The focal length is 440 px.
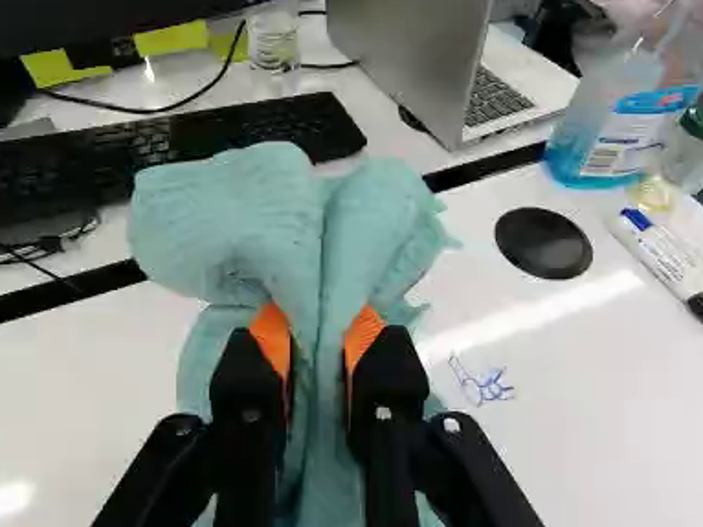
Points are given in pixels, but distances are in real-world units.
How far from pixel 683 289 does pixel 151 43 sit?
22.31 inches

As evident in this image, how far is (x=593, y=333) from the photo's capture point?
1.269 feet

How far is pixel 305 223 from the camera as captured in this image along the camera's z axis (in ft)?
0.47

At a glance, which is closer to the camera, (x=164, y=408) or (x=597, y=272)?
(x=164, y=408)

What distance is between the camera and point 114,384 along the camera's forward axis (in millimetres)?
331

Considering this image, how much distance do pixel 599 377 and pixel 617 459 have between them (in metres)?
0.06

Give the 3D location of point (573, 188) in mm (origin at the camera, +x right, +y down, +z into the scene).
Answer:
(238, -82, 489)

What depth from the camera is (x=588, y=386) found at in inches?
14.11

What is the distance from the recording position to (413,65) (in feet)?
1.61

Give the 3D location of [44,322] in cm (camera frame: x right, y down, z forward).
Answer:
(-26.2, 5.0, 35.7)

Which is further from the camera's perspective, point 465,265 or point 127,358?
point 465,265

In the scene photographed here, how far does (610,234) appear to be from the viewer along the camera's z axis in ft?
1.49

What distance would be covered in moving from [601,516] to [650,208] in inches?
12.21

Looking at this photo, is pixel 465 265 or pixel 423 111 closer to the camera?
pixel 465 265

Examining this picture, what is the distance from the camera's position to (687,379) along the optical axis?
36.7 cm

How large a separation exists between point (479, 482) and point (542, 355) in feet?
0.94

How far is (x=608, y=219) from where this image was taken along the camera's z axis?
0.47 m

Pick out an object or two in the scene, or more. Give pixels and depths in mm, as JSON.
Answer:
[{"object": "scribble", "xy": [485, 386], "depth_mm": 352}, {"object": "towel", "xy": [329, 226], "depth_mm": 148}, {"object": "spray bottle", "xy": [623, 122], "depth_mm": 418}, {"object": "round black cap", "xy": [544, 245], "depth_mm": 438}, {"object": "markers", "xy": [678, 265], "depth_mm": 412}, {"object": "keyboard", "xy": [109, 160], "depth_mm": 427}]
